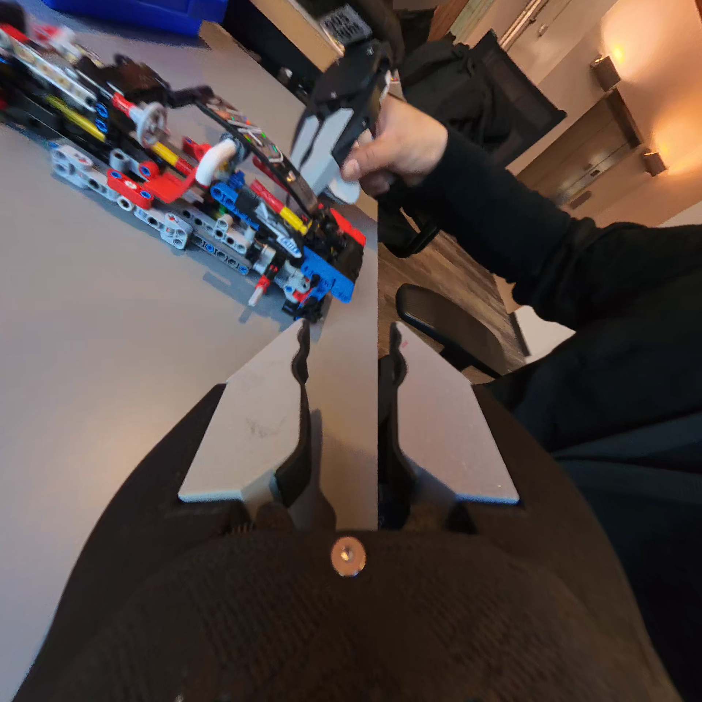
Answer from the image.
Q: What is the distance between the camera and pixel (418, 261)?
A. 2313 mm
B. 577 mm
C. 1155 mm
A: A
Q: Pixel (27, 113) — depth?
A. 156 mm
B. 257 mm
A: A
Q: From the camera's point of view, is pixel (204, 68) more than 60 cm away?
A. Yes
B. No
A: B
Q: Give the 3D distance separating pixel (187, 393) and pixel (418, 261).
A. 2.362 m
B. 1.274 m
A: A
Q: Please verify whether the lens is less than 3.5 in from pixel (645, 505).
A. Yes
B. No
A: B
